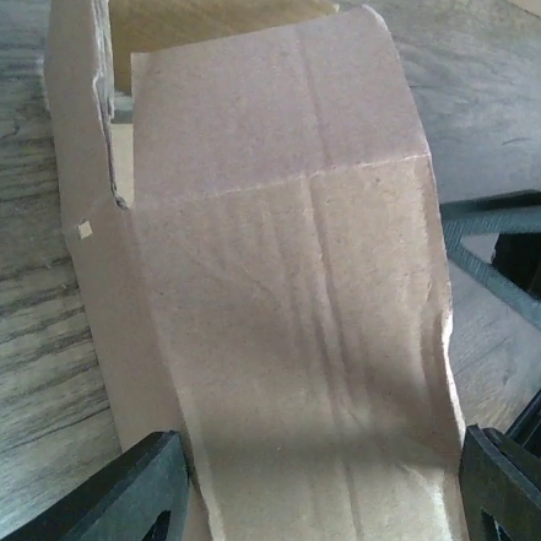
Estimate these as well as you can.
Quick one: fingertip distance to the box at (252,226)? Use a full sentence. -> Right now, the box at (252,226) is 4.8 cm from the gripper tips.
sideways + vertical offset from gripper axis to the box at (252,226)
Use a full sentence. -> To center the box at (252,226) on the tool axis, the gripper moves 1.4 cm left and 4.3 cm up.
